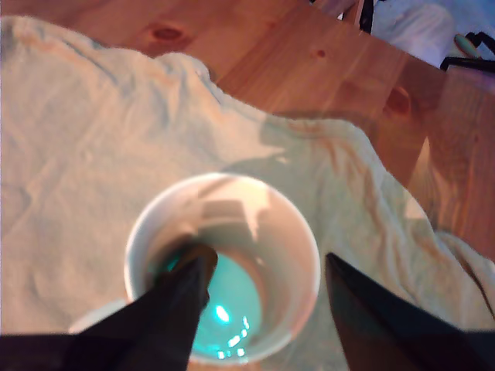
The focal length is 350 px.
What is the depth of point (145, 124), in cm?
26.1
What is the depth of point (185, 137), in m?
0.264
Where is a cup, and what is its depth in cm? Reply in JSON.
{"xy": [234, 212], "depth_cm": 18.2}
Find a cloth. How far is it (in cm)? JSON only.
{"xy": [105, 127], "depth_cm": 25.5}
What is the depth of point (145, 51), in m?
0.311
